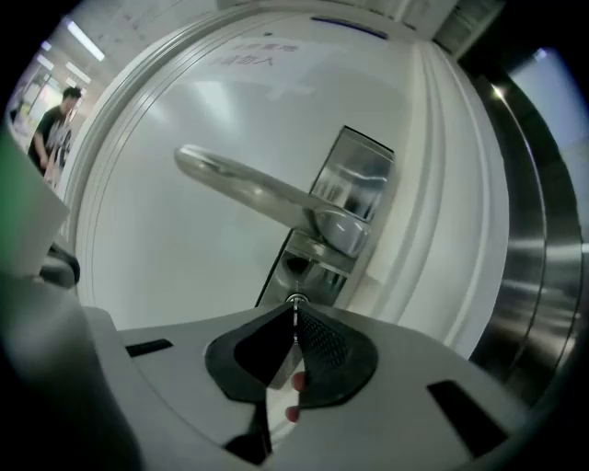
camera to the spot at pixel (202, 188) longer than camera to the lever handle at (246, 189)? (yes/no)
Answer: yes
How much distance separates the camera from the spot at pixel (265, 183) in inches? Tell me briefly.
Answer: The depth is 2.6 inches.
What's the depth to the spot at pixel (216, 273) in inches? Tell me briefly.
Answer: Looks like 5.2 inches.
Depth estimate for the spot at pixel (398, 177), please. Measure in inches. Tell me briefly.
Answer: Roughly 5.0 inches.
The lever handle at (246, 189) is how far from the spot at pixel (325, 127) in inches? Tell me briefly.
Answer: It comes to 5.4 inches.
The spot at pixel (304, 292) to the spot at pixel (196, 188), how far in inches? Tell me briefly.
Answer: 6.4 inches
